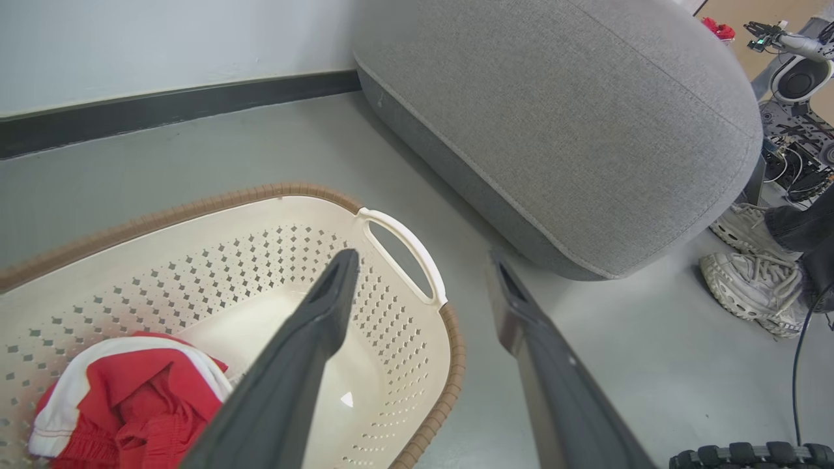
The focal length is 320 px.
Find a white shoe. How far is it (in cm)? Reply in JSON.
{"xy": [754, 282], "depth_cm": 63.3}
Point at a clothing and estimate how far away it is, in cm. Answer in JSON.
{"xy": [128, 408], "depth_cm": 20.3}
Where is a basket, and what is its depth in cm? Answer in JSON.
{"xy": [201, 272], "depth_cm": 26.5}
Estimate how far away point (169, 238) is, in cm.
22.2
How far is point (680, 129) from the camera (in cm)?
29.4
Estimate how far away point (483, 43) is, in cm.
36.1
